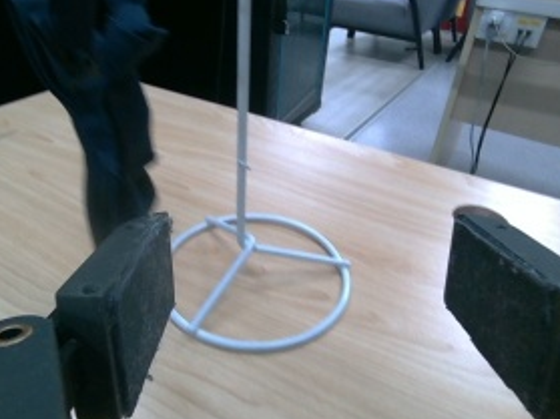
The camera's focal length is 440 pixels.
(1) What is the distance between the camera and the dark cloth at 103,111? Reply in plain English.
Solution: Estimated at 180 millimetres.
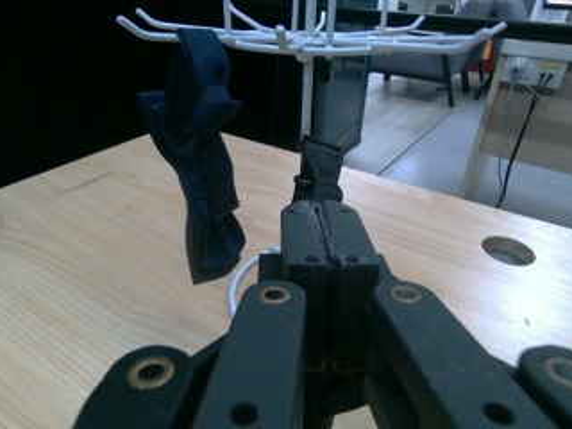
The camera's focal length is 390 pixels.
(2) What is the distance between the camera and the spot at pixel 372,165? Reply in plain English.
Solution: Estimated at 2120 millimetres.
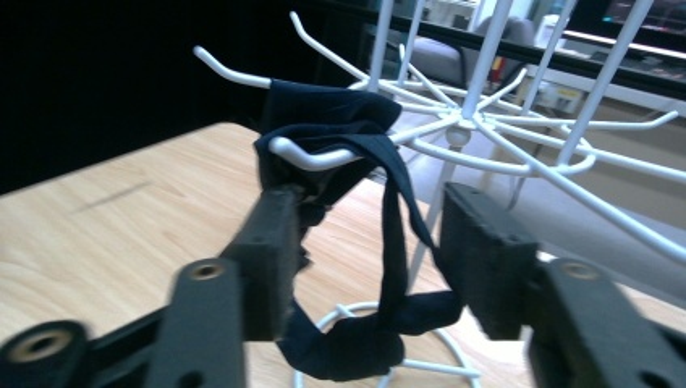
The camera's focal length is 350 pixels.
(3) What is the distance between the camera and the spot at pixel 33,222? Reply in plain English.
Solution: Estimated at 335 millimetres.
